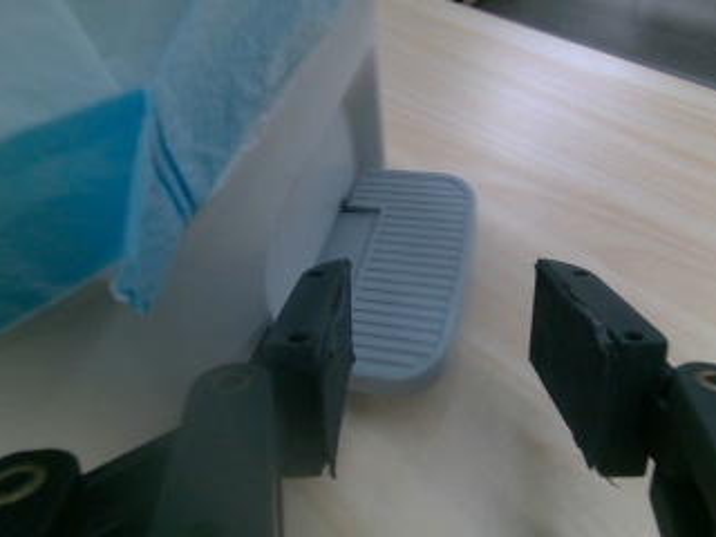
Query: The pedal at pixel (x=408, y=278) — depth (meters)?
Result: 0.127 m
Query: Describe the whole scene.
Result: Two dark gripper jaws reach in from the bottom of the view over a light wood-grain surface. A grey ribbed pedal sticks out from the base of a pale, smooth-sided object on the left. Blue, fabric-like material hangs over the top of that object.
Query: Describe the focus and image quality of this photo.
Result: The image is somewhat soft and grainy, with slight blur throughout.
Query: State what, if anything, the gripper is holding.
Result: The gripper's jaws are open and nothing is held between them.
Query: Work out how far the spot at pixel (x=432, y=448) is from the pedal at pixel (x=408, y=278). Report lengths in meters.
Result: 0.046 m
